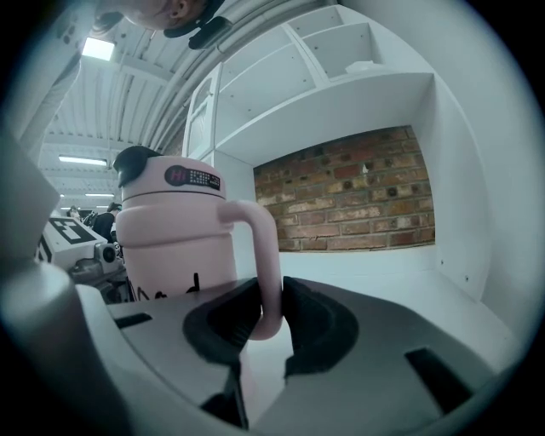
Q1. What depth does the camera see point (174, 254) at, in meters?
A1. 0.075

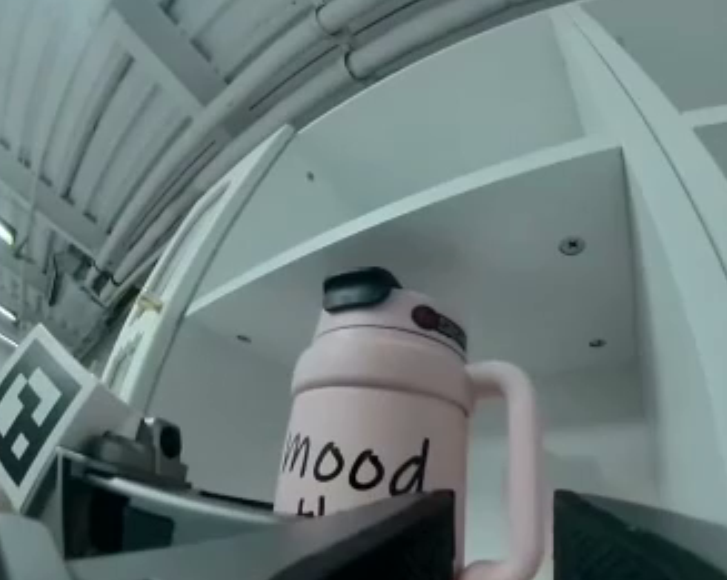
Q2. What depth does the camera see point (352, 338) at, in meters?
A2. 0.150

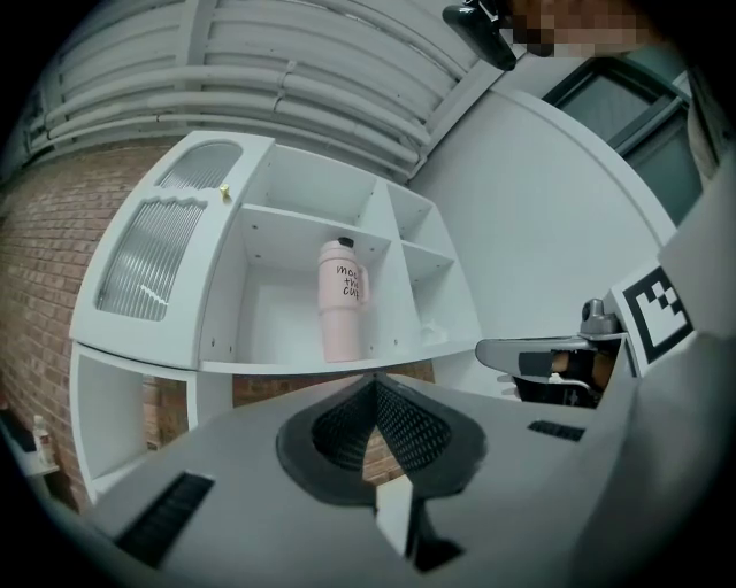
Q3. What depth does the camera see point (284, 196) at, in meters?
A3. 0.591

